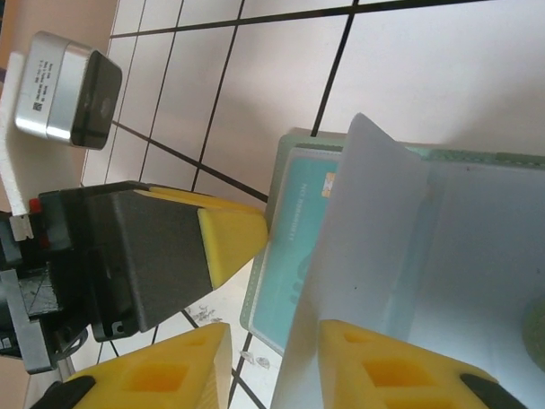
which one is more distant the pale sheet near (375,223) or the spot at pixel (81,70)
the spot at pixel (81,70)

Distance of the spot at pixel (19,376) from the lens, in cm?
59.1 cm

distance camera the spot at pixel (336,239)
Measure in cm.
10.0 cm

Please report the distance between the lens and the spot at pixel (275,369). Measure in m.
0.178 m

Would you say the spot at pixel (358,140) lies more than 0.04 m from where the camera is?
yes

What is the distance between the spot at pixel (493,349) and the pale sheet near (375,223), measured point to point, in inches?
2.1 in

